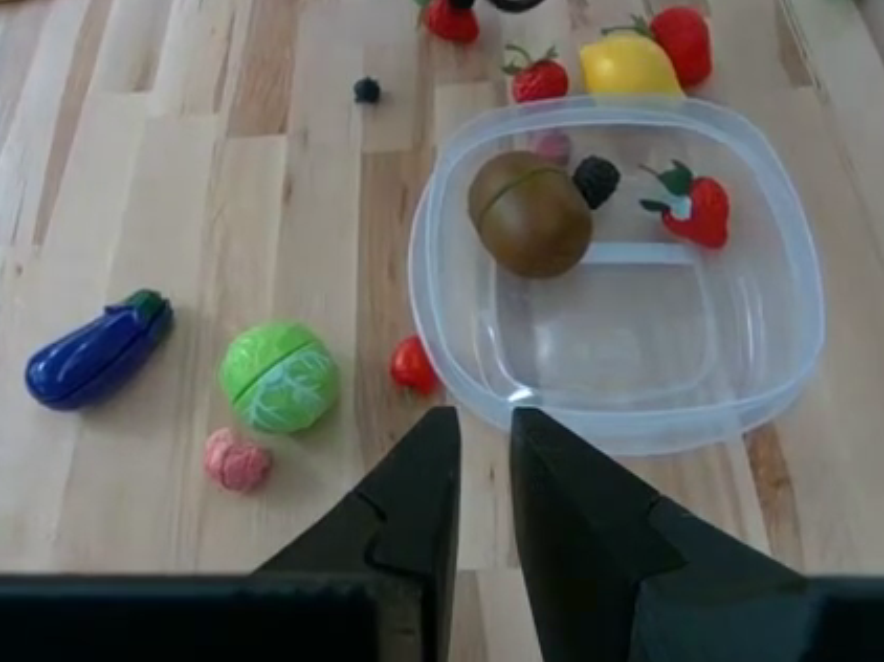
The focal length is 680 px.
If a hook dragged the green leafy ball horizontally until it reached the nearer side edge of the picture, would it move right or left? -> Left
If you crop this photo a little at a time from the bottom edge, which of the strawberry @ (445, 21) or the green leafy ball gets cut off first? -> The green leafy ball
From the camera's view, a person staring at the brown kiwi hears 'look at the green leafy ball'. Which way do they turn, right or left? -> Left
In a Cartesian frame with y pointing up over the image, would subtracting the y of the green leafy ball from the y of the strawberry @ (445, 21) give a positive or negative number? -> Positive
